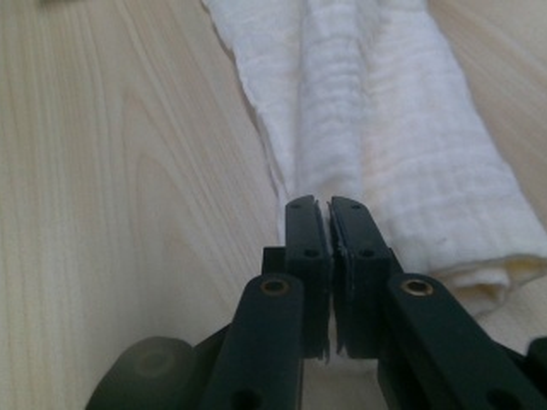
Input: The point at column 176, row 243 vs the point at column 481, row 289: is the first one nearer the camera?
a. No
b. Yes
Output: a
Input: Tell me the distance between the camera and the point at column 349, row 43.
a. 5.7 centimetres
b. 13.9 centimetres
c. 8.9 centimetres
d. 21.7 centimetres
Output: b
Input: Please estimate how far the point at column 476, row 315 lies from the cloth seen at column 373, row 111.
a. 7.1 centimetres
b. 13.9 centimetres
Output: a
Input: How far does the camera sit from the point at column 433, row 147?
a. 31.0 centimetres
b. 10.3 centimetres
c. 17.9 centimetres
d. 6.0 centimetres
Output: b
